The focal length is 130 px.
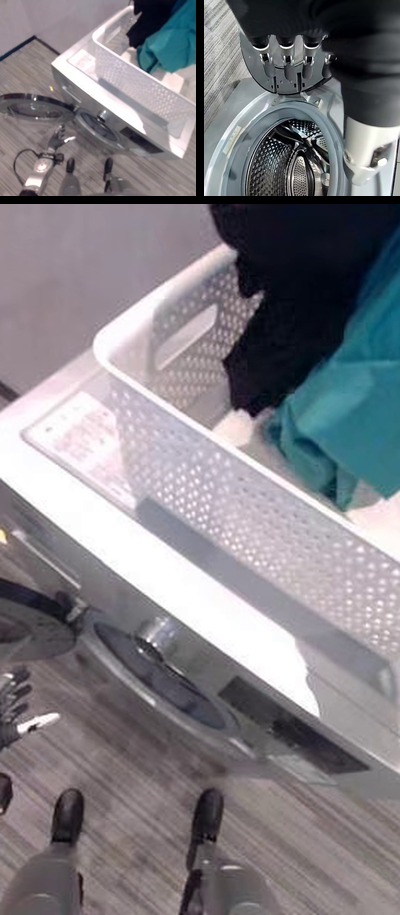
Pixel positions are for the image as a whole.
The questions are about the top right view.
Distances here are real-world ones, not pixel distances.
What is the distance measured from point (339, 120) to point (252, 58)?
34.4 centimetres

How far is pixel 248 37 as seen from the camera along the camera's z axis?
0.098 meters

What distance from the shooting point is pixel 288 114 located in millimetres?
373

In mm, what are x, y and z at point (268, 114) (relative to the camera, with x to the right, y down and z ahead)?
(-108, 53, 406)

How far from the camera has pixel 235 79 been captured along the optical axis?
649mm

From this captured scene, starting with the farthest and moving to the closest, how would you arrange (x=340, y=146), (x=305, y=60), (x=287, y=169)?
(x=287, y=169)
(x=340, y=146)
(x=305, y=60)

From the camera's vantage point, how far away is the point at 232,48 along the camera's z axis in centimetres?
63.2

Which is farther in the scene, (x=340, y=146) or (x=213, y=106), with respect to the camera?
(x=213, y=106)

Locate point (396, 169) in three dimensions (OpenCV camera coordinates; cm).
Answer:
(13.4, 10.1, 17.6)

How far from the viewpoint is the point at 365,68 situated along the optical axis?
0.054 metres

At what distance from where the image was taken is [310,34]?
0.085 meters

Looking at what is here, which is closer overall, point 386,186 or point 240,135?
point 386,186

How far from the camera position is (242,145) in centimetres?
38.9

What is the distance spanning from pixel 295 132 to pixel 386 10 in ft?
2.255

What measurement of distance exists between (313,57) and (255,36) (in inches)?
3.31

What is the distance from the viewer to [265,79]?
399mm

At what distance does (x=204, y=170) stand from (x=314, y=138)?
0.496 metres
